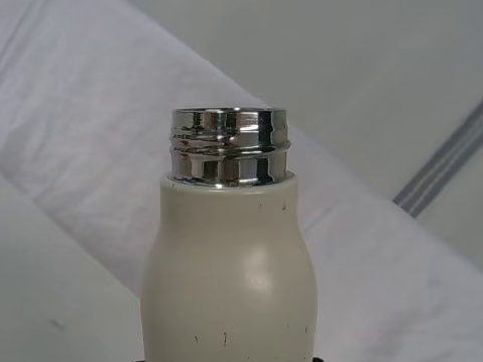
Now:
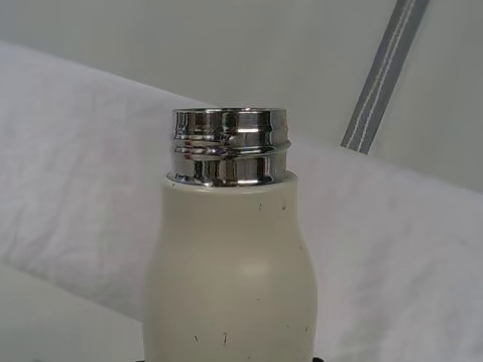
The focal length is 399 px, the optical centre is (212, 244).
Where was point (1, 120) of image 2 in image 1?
[79, 66]
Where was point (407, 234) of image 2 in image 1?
[433, 315]
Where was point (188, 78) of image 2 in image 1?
[266, 84]
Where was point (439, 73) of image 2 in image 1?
out of view
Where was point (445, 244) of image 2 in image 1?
[465, 337]
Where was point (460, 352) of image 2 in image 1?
out of view
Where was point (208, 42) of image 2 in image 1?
[298, 57]
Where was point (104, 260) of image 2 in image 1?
[132, 235]
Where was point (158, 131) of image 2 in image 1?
hidden
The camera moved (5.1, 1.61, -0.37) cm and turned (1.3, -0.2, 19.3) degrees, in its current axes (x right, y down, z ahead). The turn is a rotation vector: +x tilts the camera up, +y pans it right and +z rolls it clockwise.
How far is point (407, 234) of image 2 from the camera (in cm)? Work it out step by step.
In image 1: (433, 315)
Lens distortion: small
With the camera's turn undone = (433, 315) rotated by (-1.3, 0.2, -19.3) degrees = (448, 247)
Parallax in x = 448 - 407 = 41 px
Pixels from centre = 448 - 212 = 236 px
Depth = (focal length * move right - pixels from centre * move ahead) / parallax = (399 * 5.1 - 236 * (-0.37)) / 41 = (2034.9 - (-87.32)) / 41 = 2122.22 / 41 = 51.8 cm
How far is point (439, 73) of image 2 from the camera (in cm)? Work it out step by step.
In image 1: out of view, so can't triangulate
Depth by eye ~ 69.2 cm
